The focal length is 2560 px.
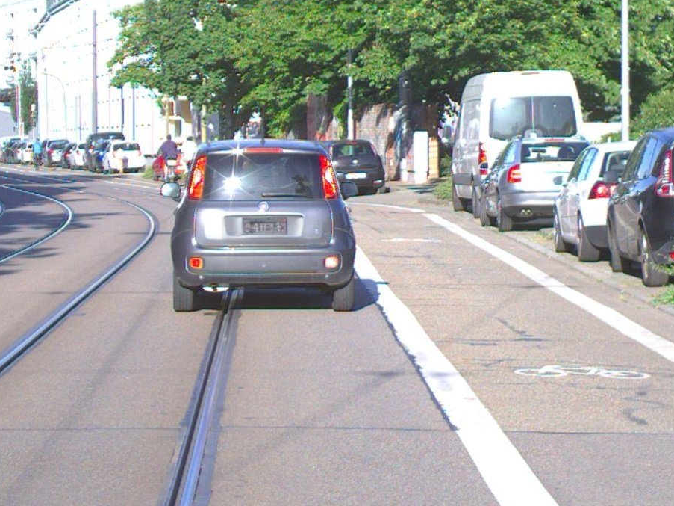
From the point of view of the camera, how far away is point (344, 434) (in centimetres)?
1364

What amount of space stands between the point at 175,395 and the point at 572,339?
5.73 m

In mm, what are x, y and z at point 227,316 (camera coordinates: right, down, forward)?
(-967, 553, 22504)

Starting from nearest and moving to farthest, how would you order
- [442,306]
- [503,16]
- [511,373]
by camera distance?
[511,373] → [442,306] → [503,16]

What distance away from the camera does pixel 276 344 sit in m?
19.5

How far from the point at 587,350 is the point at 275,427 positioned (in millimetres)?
6121

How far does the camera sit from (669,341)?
20.5m

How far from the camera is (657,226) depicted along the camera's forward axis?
88.0 feet

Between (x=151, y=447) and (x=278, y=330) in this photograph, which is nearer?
(x=151, y=447)

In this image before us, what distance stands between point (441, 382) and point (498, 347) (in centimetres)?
327

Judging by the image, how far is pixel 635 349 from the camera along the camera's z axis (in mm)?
19791

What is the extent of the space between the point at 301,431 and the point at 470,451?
46.2 inches

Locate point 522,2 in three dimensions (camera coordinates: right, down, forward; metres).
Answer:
(3.97, -5.32, 54.73)

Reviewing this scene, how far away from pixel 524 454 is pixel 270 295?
9.36 meters

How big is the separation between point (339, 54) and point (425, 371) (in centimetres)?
5894

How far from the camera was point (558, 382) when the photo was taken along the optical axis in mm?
16970

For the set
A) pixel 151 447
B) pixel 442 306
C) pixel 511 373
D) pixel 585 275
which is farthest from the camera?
pixel 585 275

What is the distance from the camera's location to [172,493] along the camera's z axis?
11.4 meters

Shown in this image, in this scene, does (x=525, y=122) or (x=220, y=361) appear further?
(x=525, y=122)

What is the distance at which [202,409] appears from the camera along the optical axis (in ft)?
48.7

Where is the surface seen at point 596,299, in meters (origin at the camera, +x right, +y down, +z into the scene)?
(2.58, 0.46, 25.46)

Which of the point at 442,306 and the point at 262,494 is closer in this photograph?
the point at 262,494

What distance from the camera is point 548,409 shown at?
15.2 meters
